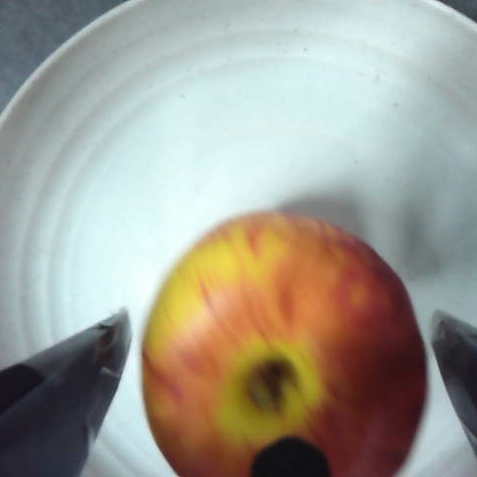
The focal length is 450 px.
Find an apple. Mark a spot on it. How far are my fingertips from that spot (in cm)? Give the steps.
Where the fingertips would meet: at (282, 323), depth ~ 13.4 cm
Apple: at (282, 335), depth ~ 8.7 cm
Forward = object depth - fingertip depth = 8.7 - 13.4 = -4.7 cm
Right of the fingertips ~ 0.0 cm
Down from the fingertips ~ -0.7 cm
Distance = sqrt(forward**2 + right**2 + down**2) = sqrt((-4.7)**2 + 0.0**2 + (-0.7)**2) = 4.8 cm
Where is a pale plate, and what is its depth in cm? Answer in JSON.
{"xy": [382, 118], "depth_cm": 14.4}
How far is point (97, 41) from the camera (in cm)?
13.2
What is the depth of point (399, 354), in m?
0.092
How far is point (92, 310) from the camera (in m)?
0.157
